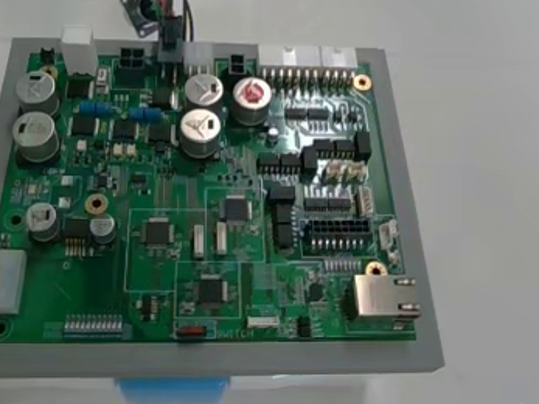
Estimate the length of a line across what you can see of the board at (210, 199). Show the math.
Actual size: about 17.1 cm
Edges: (1, 196), (391, 203)
Size in pixels = sqrt((391 - 1)^2 + (203 - 196)^2) = 390 px
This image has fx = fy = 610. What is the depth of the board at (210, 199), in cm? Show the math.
Depth = focal length * actual size / size in pixels = 610 * 17.1 / 390 = 26.7 cm
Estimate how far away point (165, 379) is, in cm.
25.6
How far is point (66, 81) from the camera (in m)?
0.294
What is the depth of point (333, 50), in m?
0.309
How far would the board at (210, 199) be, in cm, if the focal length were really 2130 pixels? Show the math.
Depth = focal length * actual size / size in pixels = 2130 * 17.1 / 390 = 93.4 cm
